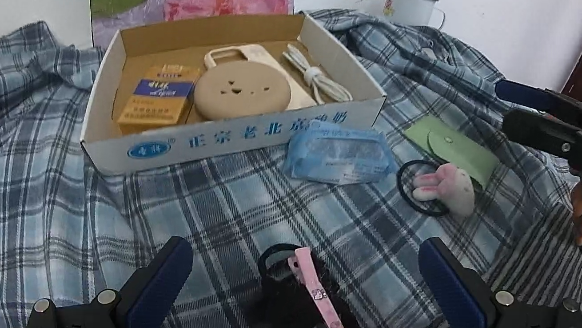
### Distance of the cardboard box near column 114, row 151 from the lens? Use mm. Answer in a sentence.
The z-distance from the camera to the cardboard box near column 114, row 151 is 151 mm.

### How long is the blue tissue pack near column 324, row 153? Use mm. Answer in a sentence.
Along its longest axis, the blue tissue pack near column 324, row 153 measures 82 mm.

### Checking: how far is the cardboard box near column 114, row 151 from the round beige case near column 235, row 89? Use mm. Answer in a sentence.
The actual distance between the cardboard box near column 114, row 151 and the round beige case near column 235, row 89 is close to 108 mm.

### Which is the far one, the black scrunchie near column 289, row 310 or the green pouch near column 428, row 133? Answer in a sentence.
In terms of distance to the camera, between the black scrunchie near column 289, row 310 and the green pouch near column 428, row 133 the larger belongs to the green pouch.

